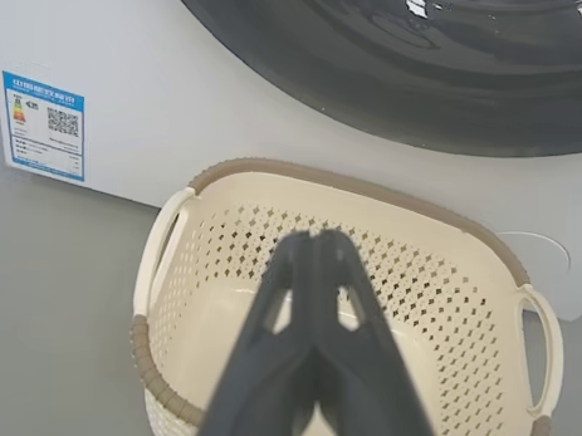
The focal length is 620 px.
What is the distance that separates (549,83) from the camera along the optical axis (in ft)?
1.18

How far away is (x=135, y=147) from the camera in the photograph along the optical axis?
0.52 meters

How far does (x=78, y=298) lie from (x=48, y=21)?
0.21 meters

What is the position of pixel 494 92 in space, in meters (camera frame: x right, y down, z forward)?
(0.129, -0.079, 0.372)

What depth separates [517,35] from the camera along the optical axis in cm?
36.5

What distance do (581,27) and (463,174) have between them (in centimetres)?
16.1

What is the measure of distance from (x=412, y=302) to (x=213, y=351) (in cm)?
17.9

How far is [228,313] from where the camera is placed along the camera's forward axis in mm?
537

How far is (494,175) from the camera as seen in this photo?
483 millimetres

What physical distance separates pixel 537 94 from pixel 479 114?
38 millimetres

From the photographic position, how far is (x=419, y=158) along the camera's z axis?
483 millimetres

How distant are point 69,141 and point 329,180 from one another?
22.3 centimetres

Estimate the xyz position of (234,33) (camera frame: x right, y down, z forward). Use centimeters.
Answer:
(-3.6, -12.0, 39.0)

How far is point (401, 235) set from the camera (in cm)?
52.5

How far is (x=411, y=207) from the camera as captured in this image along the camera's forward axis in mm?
503

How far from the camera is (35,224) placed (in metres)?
0.52

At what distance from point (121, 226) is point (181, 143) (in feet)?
0.32

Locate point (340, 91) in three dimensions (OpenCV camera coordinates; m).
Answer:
(0.034, -0.086, 0.409)
